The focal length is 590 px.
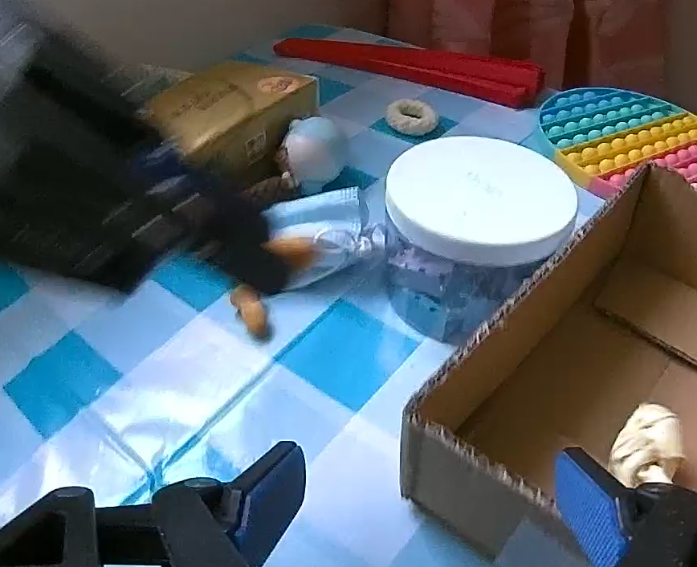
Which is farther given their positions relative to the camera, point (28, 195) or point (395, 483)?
point (395, 483)

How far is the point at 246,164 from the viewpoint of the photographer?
15.49 inches

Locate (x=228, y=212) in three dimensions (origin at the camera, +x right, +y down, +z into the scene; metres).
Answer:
(-0.032, -0.019, 0.155)

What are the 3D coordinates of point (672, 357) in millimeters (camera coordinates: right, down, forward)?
(176, 40, 291)

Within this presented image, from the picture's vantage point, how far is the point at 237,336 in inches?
12.60

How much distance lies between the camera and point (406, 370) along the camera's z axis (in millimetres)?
299

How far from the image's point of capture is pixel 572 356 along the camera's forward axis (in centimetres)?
29.4

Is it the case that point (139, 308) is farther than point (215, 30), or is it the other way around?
point (215, 30)

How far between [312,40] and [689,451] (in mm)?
539

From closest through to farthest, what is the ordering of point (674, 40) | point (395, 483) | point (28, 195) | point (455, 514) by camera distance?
1. point (28, 195)
2. point (455, 514)
3. point (395, 483)
4. point (674, 40)

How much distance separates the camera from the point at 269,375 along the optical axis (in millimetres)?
299

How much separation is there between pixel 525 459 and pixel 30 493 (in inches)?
9.33

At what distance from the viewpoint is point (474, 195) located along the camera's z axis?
290mm

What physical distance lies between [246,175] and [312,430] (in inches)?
7.65

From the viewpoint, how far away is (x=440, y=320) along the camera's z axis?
0.306 m

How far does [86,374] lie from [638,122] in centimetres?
48.3

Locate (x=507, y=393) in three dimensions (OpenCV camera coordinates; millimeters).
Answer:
(76, 53, 277)

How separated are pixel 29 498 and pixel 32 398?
0.061 metres

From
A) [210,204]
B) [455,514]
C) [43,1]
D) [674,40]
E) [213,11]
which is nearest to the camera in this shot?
[210,204]

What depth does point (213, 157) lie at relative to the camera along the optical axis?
36.6cm

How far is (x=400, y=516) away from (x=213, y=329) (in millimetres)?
147

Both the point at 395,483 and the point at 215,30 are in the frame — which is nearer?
the point at 395,483

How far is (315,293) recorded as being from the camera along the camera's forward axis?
342 mm
